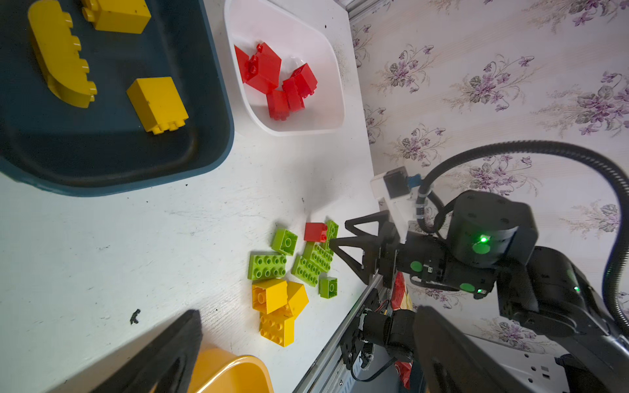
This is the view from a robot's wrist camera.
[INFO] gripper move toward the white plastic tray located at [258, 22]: 7.4 cm to the left, 15.0 cm up and 32.0 cm forward
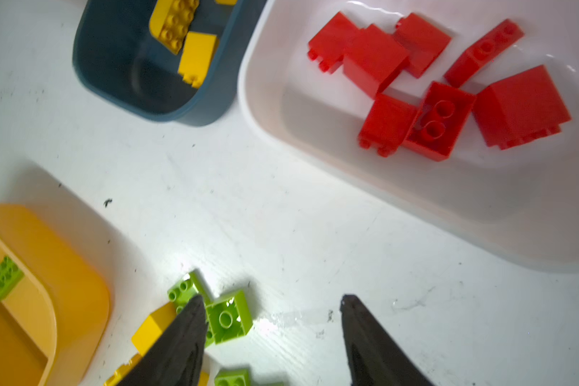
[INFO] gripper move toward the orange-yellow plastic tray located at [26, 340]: 30.3 cm to the left, 22.5 cm down and 11.6 cm forward
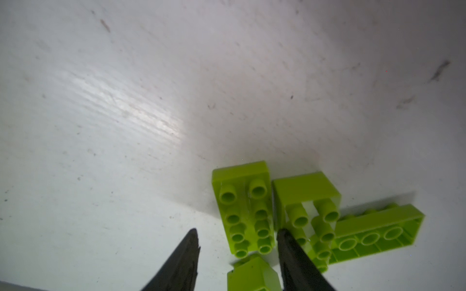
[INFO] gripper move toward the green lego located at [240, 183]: 0.3 cm to the right, 3.1 cm up and 0.8 cm forward
